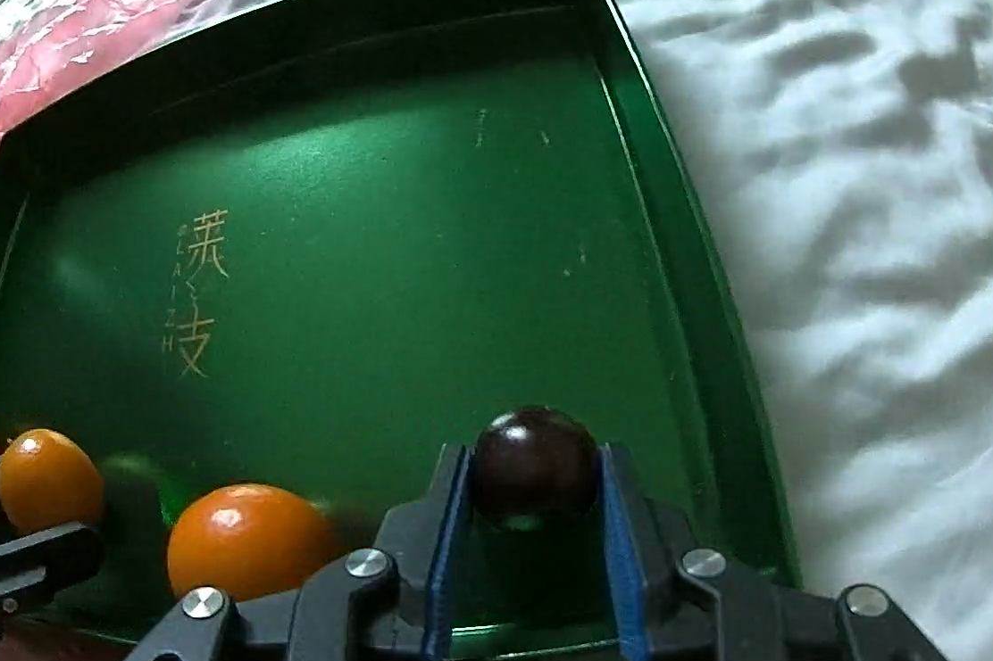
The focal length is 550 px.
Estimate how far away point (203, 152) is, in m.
0.18
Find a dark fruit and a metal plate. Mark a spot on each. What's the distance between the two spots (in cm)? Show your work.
Dark fruit: pixel (536, 460), depth ≈ 10.6 cm
Metal plate: pixel (362, 218), depth ≈ 16.2 cm
Gap across the image ≈ 7.9 cm
Depth gap = 16.2 − 10.6 = 5.6 cm
Total distance = √(gap across the image² + depth gap²) = √(7.9² + 5.6²) = 9.7 cm
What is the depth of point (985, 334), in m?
0.12
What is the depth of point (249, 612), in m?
0.07
